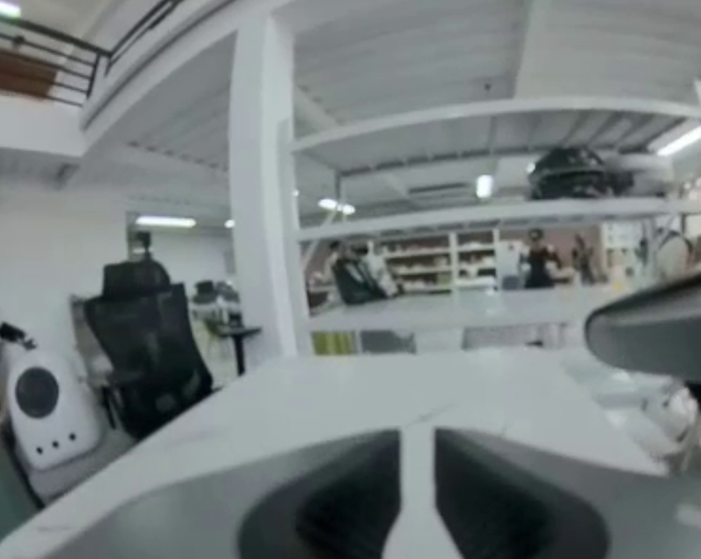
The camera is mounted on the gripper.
Operator: does the camera sit more than 1m from point (383, 74)
Robot: yep
Operator: What's the distance from my viewpoint to point (342, 296), in m?
Robot: 1.7m, roughly.
Operator: Next: depth of point (259, 157) minus depth of point (551, 164). Report lengths in m.
Robot: Around 0.3m, I think.
Operator: Of point (654, 134) and point (330, 367), which is a longer way from the camera?
Robot: The more distant is point (654, 134).
Operator: I need the actual distance from point (654, 134) to point (342, 296), not the on-screen one. Report lengths in m.
Robot: roughly 2.0m
